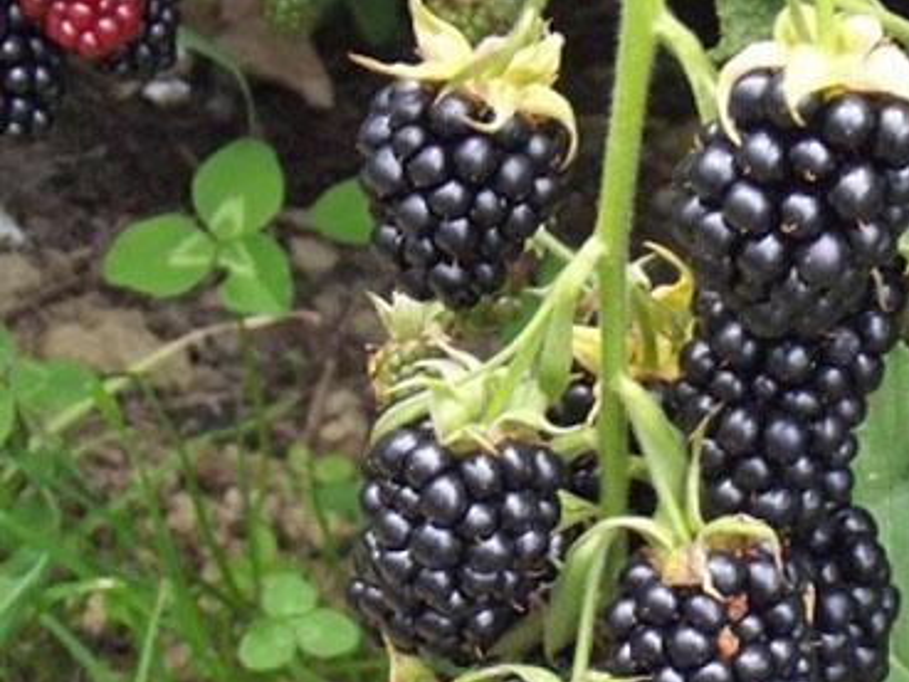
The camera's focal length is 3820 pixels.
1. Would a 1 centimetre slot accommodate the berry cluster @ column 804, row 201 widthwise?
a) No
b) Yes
a) No
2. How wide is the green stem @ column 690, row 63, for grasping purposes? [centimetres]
0.3 centimetres
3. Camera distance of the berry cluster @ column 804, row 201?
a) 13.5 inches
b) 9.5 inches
a) 13.5 inches
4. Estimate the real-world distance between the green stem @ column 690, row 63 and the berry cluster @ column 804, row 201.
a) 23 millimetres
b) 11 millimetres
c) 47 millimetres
a) 23 millimetres
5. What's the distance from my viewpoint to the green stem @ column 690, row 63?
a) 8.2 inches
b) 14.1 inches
b) 14.1 inches
